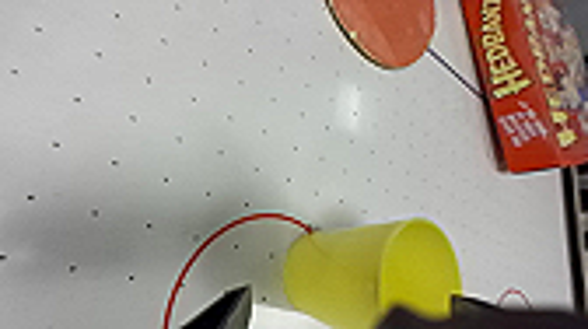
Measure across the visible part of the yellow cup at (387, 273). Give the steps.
Actual span: about 10.1 cm
Endpoints: (284, 288), (457, 263)
Span in pixels = sqrt((457 - 284)^2 + (288 - 263)^2) = 175 px
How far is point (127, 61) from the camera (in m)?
0.169
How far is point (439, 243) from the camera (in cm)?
17.7
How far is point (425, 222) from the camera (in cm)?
16.6
